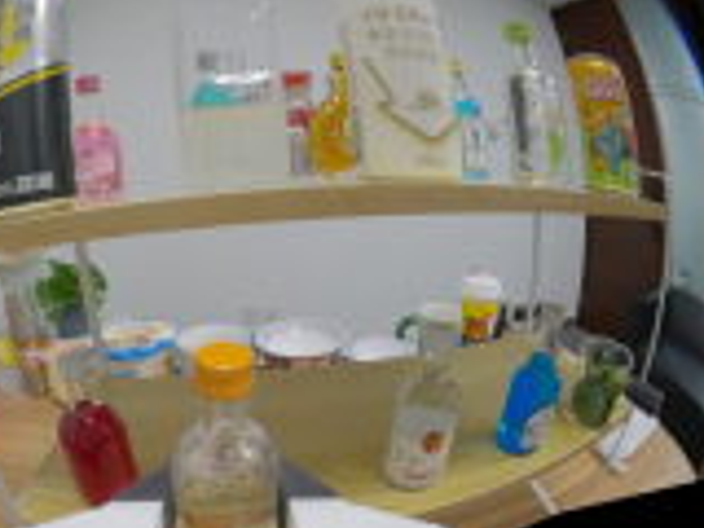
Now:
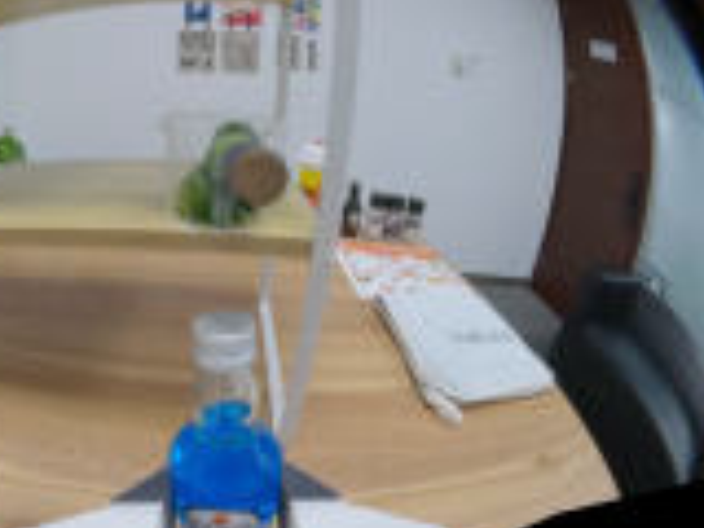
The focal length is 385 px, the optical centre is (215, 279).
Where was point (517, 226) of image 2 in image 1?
[560, 272]
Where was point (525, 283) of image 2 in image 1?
[572, 322]
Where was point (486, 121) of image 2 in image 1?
hidden
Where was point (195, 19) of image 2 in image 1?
hidden
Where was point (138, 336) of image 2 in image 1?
hidden
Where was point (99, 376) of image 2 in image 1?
out of view
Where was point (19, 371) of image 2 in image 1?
out of view
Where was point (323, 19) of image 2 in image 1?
hidden
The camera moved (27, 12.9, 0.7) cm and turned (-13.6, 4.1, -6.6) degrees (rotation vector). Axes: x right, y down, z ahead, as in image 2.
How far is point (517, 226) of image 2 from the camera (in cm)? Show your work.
Same point in image 1: (560, 272)
Lens distortion: too large to triangulate
Depth ≈ 203.1 cm
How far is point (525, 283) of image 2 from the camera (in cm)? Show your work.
Same point in image 1: (572, 322)
Lens distortion: too large to triangulate
Depth ≈ 222.9 cm
